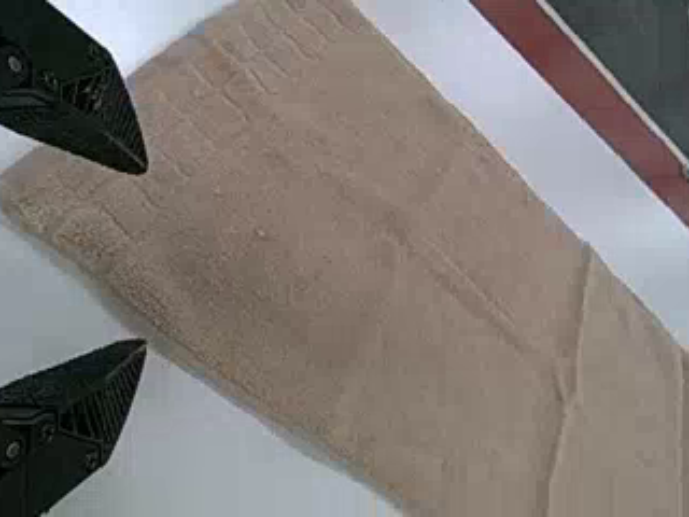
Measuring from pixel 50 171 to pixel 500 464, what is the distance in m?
0.356

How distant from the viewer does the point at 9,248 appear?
0.216 metres

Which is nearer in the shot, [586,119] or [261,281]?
[261,281]

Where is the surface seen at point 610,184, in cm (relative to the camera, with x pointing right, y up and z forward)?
(33.2, 9.3, 60.1)

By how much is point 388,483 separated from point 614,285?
0.374m

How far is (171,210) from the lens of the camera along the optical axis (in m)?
0.266

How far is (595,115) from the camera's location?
2704mm

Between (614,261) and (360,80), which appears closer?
(360,80)

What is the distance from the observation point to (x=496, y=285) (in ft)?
1.358

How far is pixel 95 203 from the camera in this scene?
0.243 metres

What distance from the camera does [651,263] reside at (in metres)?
0.598

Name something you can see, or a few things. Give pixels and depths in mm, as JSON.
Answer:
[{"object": "towel", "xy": [289, 248], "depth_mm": 304}]

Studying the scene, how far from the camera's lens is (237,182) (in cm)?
29.7

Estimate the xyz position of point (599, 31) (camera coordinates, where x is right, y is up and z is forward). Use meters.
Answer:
(1.670, 1.494, 3.136)

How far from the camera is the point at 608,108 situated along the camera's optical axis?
9.298ft

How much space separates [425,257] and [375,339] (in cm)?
8.7

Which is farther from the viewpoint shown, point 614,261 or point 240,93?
point 614,261

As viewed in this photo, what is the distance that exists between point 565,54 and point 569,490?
289.4 centimetres
